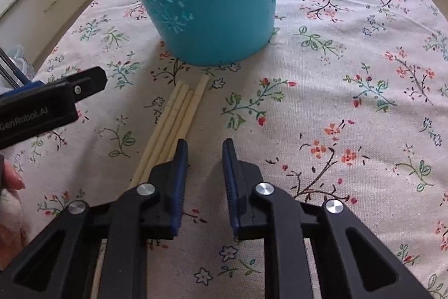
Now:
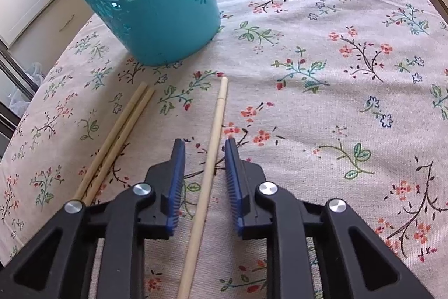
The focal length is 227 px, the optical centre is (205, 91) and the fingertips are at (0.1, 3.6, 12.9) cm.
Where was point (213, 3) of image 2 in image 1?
[275, 1]
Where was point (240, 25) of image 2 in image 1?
[299, 30]
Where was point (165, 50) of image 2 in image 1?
[224, 49]
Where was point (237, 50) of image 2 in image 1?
[304, 59]
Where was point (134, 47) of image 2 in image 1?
[185, 40]
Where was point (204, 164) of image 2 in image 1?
[296, 188]
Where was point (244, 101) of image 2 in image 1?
[325, 118]
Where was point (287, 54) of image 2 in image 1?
[354, 69]
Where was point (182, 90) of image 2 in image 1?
[250, 99]
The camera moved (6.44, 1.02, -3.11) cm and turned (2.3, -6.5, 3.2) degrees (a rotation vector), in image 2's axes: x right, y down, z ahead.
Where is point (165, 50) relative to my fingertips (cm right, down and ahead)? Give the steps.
Same point in image 1: (224, 49)
Lens distortion: small
Without the rotation = (224, 49) rotated by (-2.3, 6.5, -3.2) degrees = (248, 56)
Disparity in x = 248 - 165 = 83 px
Pixels from centre = 248 - 205 = 43 px
Depth = (focal length * move right - pixels from centre * move ahead) / disparity = (227 * 6.44 - 43 * (-3.11)) / 83 = (1461.88 - (-133.73)) / 83 = 1595.61 / 83 = 19.2 cm
Right of the camera = (x - centre x) * depth / focal length = (165 - 205) * 19.2 / 227 = -3.4 cm
Down from the camera = (y - centre y) * depth / focal length = (50 - 91) * 19.2 / 227 = -3.5 cm
From the fingertips = (right, down, depth) - fingertips = (-3.4, -3.5, 19.2) - (0.1, 3.6, 12.9) = (-3.5, -7.1, 6.3) cm
Would the fingertips close on that exact spot? no
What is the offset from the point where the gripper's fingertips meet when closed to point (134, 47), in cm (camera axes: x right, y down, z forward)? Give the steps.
Same point in image 1: (185, 40)
Lens distortion: small
Without the rotation = (185, 40) rotated by (-2.3, 6.5, -3.2) degrees = (208, 50)
Disparity in x = 208 - 134 = 74 px
Pixels from centre = 208 - 205 = 3 px
Depth = (focal length * move right - pixels from centre * move ahead) / disparity = (227 * 6.44 - 3 * (-3.11)) / 74 = (1461.88 - (-9.33)) / 74 = 1471.21 / 74 = 19.9 cm
Right of the camera ~ -6.6 cm
Down from the camera ~ -4.1 cm
From the fingertips = (right, down, depth) - fingertips = (-6.6, -4.1, 19.9) - (0.1, 3.6, 12.9) = (-6.7, -7.7, 7.0) cm
Would the fingertips close on that exact spot? no
